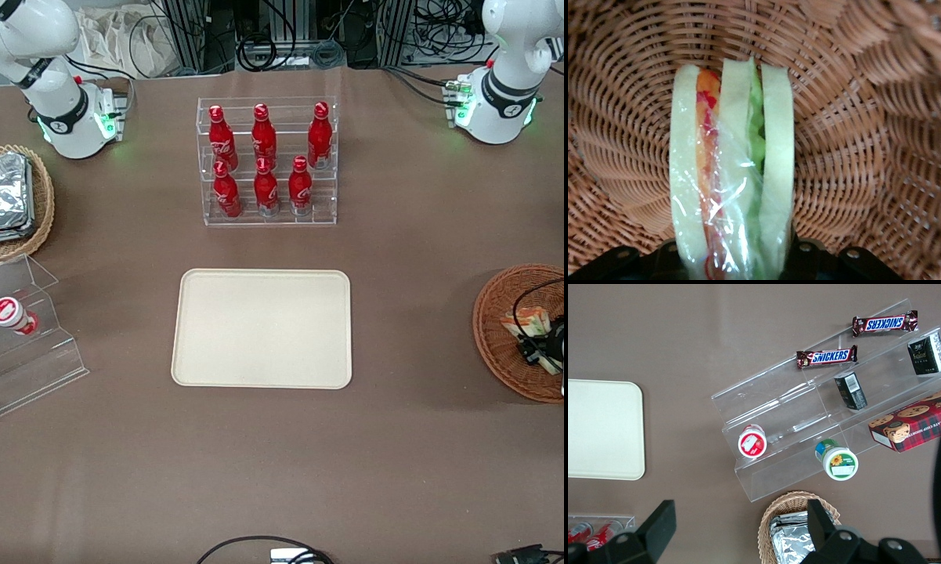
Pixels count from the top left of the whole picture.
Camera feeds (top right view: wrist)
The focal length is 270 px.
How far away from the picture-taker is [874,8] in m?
0.09

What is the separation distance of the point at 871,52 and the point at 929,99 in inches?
1.22

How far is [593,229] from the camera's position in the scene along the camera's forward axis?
0.739ft

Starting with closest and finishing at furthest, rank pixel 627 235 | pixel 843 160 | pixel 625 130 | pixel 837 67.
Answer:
pixel 837 67, pixel 843 160, pixel 625 130, pixel 627 235

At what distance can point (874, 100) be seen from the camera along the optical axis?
139 mm

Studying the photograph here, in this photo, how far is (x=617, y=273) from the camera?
104 mm

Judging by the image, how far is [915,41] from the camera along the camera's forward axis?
3.49 inches

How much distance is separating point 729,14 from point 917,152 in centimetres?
11.8

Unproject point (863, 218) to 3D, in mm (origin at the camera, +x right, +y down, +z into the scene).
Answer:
(76, 54, 185)

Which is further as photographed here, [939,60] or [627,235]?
[627,235]

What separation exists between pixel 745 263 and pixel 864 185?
98mm

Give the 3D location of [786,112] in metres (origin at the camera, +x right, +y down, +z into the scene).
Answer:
(0.013, -0.011, 0.109)

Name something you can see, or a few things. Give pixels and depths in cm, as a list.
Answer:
- sandwich (733, 175): 10.3 cm

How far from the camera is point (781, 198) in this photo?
10.4 centimetres

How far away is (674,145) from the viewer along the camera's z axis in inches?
4.17

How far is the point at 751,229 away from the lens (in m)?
0.10

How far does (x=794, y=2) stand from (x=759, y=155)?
0.239ft

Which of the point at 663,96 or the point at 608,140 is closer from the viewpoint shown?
the point at 663,96
